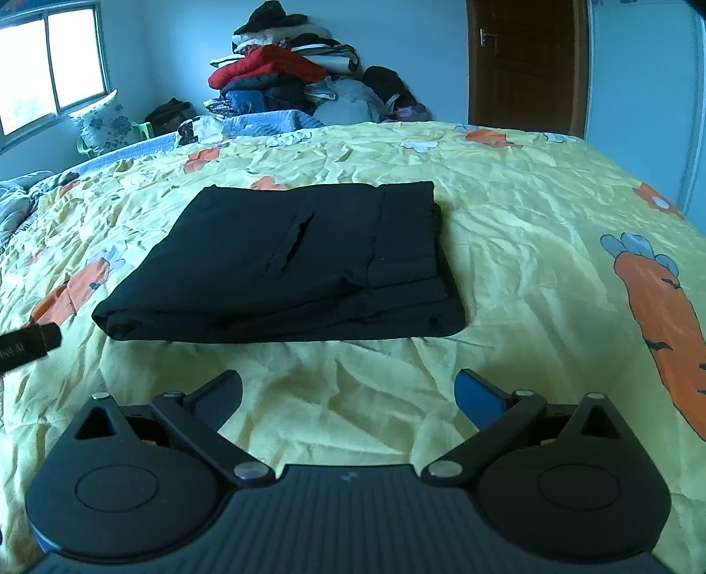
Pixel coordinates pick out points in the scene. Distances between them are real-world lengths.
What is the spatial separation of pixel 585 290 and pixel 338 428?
201mm

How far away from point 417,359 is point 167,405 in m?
0.137

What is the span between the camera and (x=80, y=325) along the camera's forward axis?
0.234 meters

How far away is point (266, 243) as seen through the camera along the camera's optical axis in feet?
0.816

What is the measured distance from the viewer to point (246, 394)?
0.565 ft

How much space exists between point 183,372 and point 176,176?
49.0cm

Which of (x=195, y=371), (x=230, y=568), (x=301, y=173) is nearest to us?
(x=230, y=568)

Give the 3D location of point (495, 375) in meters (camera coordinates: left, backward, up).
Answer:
(-0.079, -0.166, -0.043)

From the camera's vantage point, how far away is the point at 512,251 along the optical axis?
0.248 meters

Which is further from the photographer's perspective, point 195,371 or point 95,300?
point 95,300

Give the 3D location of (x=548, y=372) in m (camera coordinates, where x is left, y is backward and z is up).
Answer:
(-0.112, -0.160, -0.043)

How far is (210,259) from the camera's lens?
240 mm

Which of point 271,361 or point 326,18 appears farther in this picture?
point 326,18

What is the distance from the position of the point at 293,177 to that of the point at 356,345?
1.026 ft

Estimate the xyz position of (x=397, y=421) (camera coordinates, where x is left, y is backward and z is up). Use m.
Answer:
(-0.023, -0.154, -0.061)

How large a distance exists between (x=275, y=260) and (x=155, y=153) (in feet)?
2.660

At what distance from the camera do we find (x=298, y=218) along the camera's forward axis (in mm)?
266

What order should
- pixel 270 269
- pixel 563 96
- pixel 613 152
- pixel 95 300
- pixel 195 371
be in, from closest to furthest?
pixel 195 371, pixel 270 269, pixel 95 300, pixel 613 152, pixel 563 96

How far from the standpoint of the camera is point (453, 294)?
19.8cm

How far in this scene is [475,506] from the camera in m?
0.045

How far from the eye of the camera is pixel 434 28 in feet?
5.458

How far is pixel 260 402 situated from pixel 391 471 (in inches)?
4.99

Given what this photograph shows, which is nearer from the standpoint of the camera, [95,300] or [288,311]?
[288,311]
